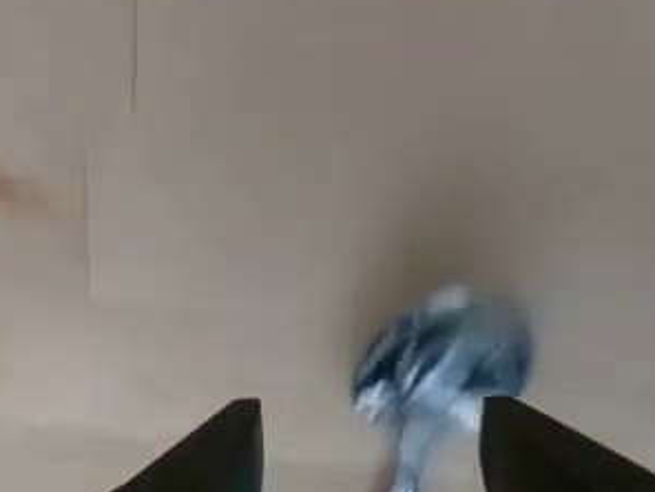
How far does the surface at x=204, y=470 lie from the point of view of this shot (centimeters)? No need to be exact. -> 8
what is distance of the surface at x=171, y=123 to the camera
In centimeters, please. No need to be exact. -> 15
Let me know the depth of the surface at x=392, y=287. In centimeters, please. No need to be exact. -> 17
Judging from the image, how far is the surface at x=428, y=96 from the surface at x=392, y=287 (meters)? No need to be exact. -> 0.05
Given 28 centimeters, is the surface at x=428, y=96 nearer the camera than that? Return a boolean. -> True
